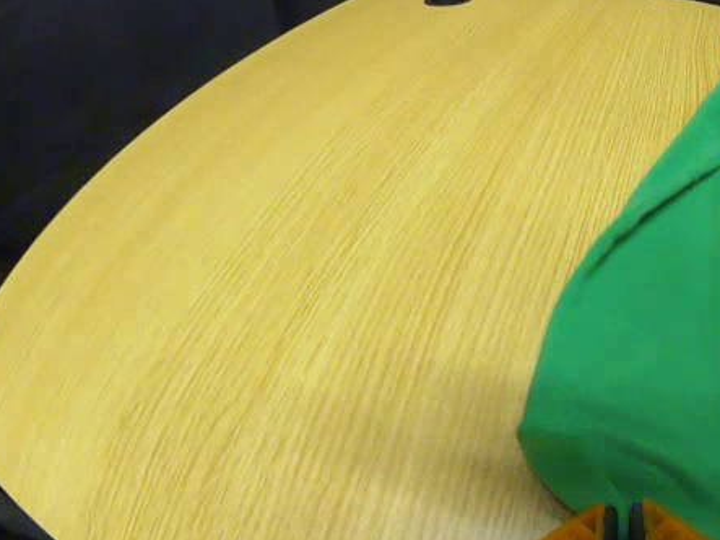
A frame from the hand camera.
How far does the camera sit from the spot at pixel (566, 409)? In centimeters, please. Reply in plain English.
The distance between the lens and the spot at pixel (566, 409) is 17.1 centimetres.
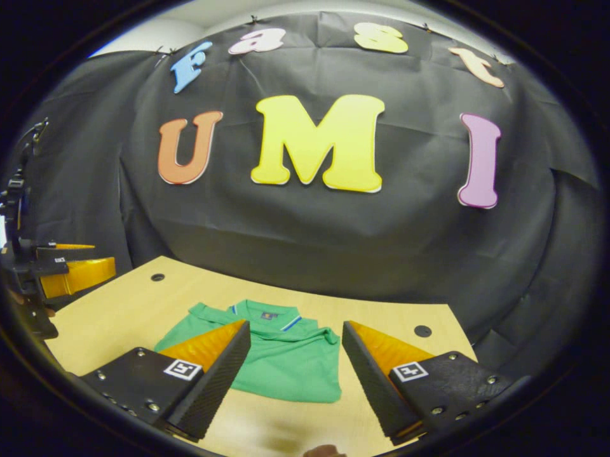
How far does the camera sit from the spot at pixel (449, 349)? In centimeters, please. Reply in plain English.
The distance between the lens and the spot at pixel (449, 349) is 31.5 centimetres.
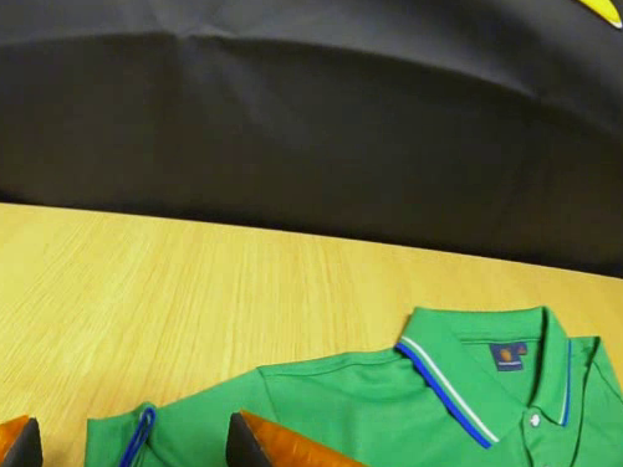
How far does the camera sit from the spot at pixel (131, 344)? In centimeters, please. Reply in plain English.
The distance between the lens and the spot at pixel (131, 344) is 18.4 centimetres.
